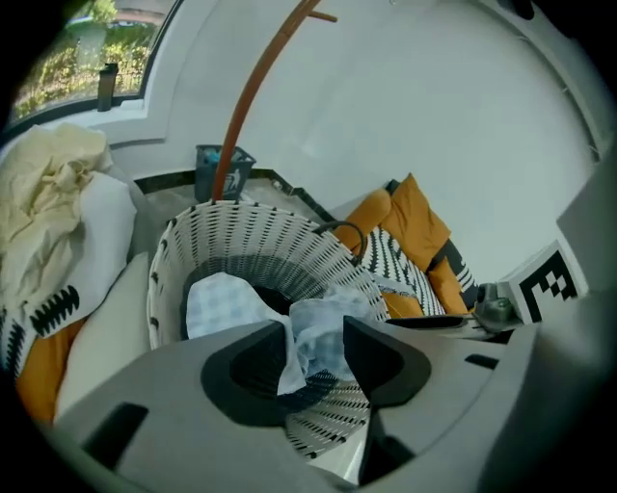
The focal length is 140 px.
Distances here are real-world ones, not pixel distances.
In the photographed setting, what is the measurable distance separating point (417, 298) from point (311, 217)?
0.929 m

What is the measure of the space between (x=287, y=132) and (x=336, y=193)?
0.584 meters

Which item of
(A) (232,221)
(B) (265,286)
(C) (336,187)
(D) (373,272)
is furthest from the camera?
(C) (336,187)

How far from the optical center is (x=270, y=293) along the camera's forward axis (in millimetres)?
432

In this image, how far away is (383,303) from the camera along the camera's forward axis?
0.293 meters

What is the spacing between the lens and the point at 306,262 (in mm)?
372

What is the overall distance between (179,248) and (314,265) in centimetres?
28.7

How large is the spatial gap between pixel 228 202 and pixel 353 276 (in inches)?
12.06

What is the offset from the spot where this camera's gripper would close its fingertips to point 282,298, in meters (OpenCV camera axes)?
(-0.100, 0.115, 0.332)

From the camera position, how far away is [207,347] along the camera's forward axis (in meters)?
0.049

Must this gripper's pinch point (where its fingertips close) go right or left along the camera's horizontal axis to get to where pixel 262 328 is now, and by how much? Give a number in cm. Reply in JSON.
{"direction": "left", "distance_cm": 3.6}

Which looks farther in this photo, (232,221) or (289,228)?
(289,228)

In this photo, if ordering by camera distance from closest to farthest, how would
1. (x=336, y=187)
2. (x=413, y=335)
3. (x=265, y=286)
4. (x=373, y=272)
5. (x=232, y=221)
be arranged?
(x=413, y=335) → (x=232, y=221) → (x=265, y=286) → (x=373, y=272) → (x=336, y=187)

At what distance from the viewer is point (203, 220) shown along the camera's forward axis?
20.9 centimetres

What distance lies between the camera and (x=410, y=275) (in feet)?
1.978

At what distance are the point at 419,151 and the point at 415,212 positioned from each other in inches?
18.78

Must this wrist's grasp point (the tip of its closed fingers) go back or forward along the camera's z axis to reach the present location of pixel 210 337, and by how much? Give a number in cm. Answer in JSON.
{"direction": "back", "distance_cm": 5.3}

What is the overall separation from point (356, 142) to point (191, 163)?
1.017 metres

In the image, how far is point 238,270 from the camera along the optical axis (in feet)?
1.132

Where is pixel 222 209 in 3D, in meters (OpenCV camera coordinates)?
(-0.156, -0.064, 0.226)

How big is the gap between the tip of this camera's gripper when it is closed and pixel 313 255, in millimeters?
248

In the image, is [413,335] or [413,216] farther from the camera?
[413,216]

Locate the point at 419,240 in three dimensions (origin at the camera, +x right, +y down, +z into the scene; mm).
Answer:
(592, -32, 695)

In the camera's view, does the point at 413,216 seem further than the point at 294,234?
Yes

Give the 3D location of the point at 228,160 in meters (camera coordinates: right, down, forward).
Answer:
(-0.225, -0.231, 0.327)

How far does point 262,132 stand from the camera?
74.5cm

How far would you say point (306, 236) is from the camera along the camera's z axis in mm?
329
